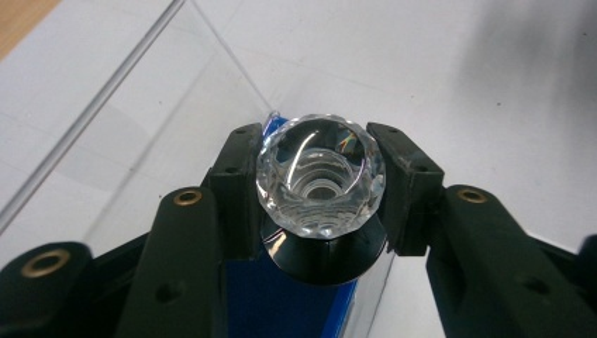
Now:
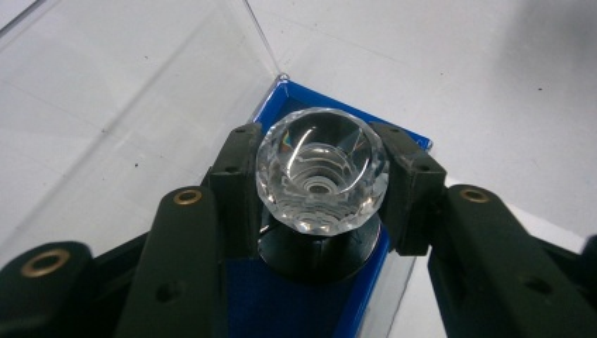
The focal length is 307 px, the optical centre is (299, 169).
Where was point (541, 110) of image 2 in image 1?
[499, 123]
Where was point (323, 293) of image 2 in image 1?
[316, 292]
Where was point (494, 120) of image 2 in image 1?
[459, 135]
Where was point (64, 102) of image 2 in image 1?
[96, 147]
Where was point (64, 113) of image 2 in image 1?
[97, 156]
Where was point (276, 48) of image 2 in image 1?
[269, 85]
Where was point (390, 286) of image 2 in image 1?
[373, 283]
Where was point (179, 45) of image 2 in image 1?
[186, 90]
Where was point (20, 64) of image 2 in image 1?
[59, 117]
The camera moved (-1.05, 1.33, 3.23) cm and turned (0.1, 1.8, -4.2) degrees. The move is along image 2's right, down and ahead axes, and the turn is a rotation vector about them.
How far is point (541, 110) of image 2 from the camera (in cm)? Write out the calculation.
In image 1: (499, 123)
Lens distortion: small
With the camera's turn undone = (499, 123) rotated by (-0.1, -1.8, 4.2) degrees = (488, 139)
Disparity in x = 488 − 541 = -53 px
Pixels from centre = 488 − 299 = 189 px
Depth = (focal length × move right − pixels from centre × move ahead) ÷ disparity = (307 × (-1.05) − 189 × 3.23) ÷ (-53) = (-322.35 − 610.47) ÷ (-53) = -932.82 ÷ (-53) = 17.6 cm
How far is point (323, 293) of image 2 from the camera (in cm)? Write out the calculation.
In image 1: (316, 292)
Lens distortion: small
With the camera's turn undone = (316, 292) rotated by (-0.1, -1.8, 4.2) degrees = (297, 293)
Disparity in x = 297 − 323 = -26 px
Pixels from centre = 297 − 299 = -2 px
Depth = (focal length × move right − pixels from centre × move ahead) ÷ disparity = (307 × (-1.05) − (-2) × 3.23) ÷ (-26) = (-322.35 − (-6.46)) ÷ (-26) = -315.89 ÷ (-26) = 12.1 cm
